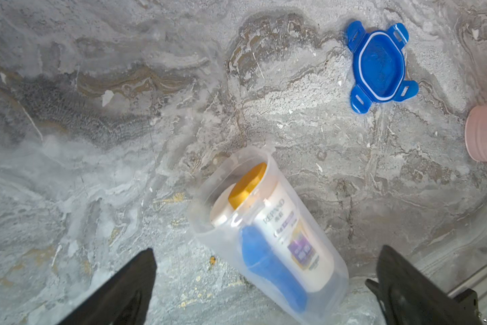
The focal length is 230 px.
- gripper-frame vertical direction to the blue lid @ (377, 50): up
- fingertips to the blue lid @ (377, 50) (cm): 28.2
